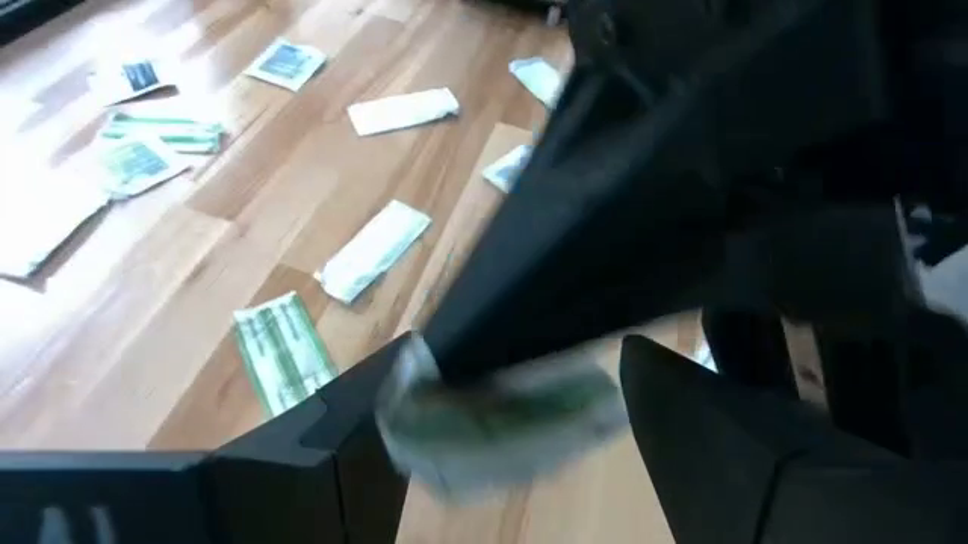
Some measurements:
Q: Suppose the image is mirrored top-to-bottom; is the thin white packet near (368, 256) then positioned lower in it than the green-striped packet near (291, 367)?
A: Yes
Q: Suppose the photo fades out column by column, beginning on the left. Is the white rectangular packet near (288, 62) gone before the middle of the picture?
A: Yes
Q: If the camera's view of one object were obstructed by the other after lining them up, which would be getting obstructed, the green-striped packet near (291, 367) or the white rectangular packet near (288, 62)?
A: The white rectangular packet
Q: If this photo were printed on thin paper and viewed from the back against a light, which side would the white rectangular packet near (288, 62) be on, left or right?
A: Right
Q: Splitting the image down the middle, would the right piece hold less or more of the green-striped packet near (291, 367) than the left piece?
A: Less
